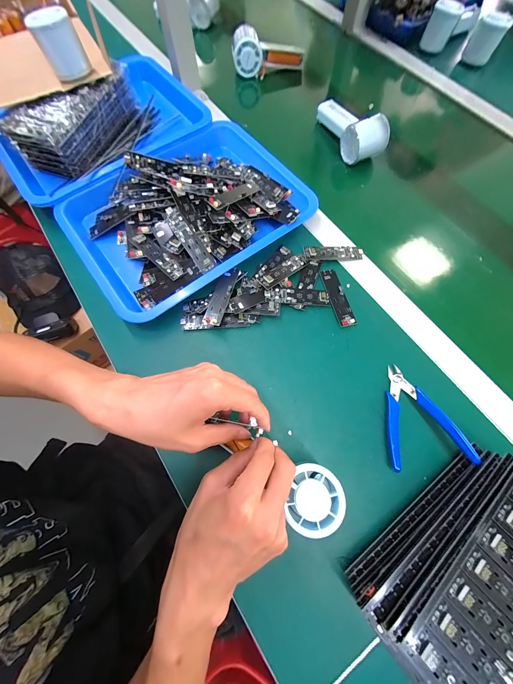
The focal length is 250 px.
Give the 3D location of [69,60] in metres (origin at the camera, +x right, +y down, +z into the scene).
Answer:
(-0.291, -0.439, 0.388)

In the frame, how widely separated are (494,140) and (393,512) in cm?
120.2

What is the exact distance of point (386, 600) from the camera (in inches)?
8.46

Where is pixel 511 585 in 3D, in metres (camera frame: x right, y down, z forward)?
(0.206, 0.196, 0.199)

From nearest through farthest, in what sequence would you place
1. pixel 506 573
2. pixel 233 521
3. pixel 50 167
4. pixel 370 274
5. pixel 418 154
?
pixel 233 521, pixel 506 573, pixel 370 274, pixel 50 167, pixel 418 154

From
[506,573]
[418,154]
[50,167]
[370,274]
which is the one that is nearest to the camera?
[506,573]

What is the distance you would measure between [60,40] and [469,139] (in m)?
1.164

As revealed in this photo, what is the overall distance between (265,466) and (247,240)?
29.1 cm

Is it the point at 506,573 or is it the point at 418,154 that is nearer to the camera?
the point at 506,573

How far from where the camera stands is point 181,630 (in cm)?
18.0

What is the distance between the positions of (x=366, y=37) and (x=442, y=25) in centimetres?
15.1

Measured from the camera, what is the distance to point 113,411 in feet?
0.645

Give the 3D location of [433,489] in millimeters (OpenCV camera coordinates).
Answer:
(191, 159, 266)

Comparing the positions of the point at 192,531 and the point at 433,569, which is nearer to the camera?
the point at 192,531

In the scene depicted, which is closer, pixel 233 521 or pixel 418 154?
pixel 233 521

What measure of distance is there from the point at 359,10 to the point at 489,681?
1.058 metres

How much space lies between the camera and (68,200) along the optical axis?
0.377m

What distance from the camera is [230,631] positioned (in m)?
0.389

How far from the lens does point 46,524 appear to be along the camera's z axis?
0.244 m

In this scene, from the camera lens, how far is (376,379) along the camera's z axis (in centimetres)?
31.6

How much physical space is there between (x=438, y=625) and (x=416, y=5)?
999 mm

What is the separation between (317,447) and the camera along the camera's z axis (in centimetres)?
29.0

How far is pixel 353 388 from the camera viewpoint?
31.4 cm
